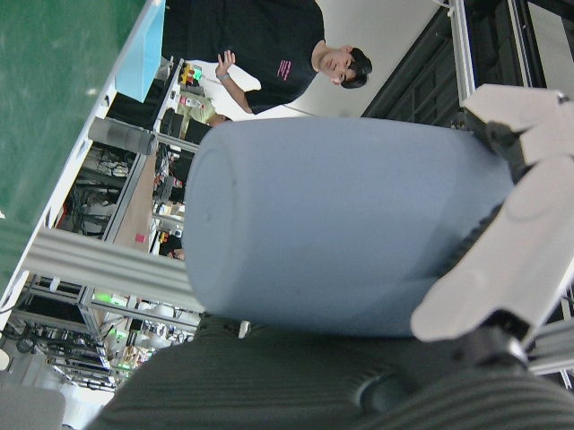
Estimate the true distance between point 215,345 and point 244,176.
A: 46 millimetres B: 27 millimetres
Answer: A
Need to know the nearer one: point 81,26 or point 244,176.
A: point 81,26 B: point 244,176
Answer: B
Is point 343,270 at less than 45 millimetres from the camera?
A: Yes B: No
Answer: B
What's the distance to point 215,345 from the camera position?
A: 111 millimetres B: 67 millimetres
Answer: A
distance from camera to point 445,148?
A: 289 millimetres B: 117 millimetres C: 184 millimetres D: 454 millimetres
Answer: B
Work out how far point 73,268 is from the camera's viewpoint.
A: 1927 millimetres B: 859 millimetres C: 1287 millimetres D: 574 millimetres
Answer: D
